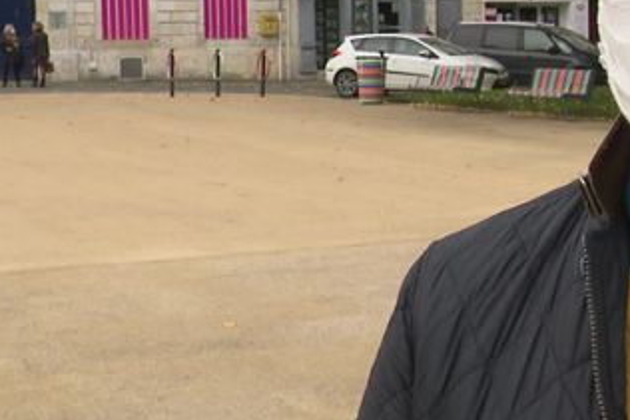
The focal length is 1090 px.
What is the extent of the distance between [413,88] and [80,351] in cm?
1845

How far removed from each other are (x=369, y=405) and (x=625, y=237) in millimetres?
502

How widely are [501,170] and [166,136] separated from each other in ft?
18.6

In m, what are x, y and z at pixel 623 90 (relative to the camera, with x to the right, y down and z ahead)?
(0.48, -0.18, 1.65)

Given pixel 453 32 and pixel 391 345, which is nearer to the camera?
pixel 391 345

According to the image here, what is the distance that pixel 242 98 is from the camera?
2406cm

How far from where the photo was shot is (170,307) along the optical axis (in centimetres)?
617

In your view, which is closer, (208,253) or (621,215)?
(621,215)

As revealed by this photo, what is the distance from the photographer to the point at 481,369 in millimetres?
1668

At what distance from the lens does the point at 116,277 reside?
689cm

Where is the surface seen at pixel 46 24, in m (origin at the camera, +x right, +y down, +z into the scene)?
(-7.77, -5.38, 31.53)

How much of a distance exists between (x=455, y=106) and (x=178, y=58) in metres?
14.6

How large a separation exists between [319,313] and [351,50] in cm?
1930

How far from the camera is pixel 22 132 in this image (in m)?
16.1

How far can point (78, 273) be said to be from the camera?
701 cm

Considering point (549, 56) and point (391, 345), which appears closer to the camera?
point (391, 345)

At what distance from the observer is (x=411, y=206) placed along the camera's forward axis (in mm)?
9409

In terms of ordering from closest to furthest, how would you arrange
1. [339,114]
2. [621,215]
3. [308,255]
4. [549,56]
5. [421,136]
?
[621,215], [308,255], [421,136], [339,114], [549,56]

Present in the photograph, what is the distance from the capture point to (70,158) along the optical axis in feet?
42.5

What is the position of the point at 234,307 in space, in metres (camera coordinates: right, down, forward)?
(-0.45, 0.55, 6.17)

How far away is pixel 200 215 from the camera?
29.6 feet

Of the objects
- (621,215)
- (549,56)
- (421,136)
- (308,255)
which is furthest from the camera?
(549,56)

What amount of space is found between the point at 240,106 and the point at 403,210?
12.5 metres
